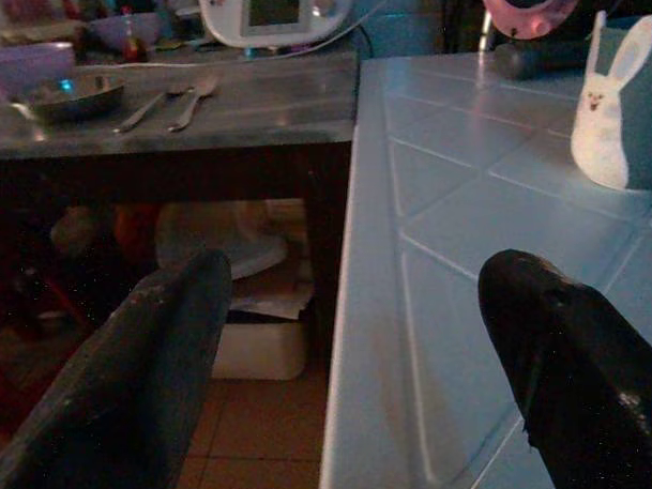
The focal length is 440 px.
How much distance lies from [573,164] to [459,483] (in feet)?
0.83

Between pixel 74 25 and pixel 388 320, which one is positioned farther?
pixel 74 25

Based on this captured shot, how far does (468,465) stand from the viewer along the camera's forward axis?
0.439 ft

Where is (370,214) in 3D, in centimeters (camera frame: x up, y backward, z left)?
(1.8, -27.0, -2.8)

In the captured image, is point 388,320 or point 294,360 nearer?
point 388,320

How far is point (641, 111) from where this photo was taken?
245 millimetres

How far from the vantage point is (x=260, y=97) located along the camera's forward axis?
0.52 meters

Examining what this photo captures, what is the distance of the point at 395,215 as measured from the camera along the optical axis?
265 mm

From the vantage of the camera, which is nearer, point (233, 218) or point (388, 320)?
point (388, 320)

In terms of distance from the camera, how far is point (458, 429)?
14.4 centimetres

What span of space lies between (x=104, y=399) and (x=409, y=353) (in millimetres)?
136

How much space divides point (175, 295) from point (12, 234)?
38.69 inches

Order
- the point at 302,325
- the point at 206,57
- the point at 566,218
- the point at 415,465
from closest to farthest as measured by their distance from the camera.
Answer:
the point at 415,465 < the point at 566,218 < the point at 206,57 < the point at 302,325

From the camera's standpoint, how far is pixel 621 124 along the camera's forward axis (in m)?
0.25

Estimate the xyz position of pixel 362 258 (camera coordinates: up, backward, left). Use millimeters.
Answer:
(-8, -233, -19)

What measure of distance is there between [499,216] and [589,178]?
8.3 centimetres

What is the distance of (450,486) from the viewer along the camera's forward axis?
13.0 cm

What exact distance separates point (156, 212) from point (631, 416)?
1107 mm

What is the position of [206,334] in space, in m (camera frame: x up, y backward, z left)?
(-0.018, -0.084, 0.023)

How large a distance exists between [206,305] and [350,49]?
2.174ft

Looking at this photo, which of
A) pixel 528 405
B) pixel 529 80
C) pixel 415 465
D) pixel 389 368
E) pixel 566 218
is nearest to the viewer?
pixel 528 405

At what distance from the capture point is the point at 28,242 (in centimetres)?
89.9

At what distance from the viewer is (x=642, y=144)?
0.25 m
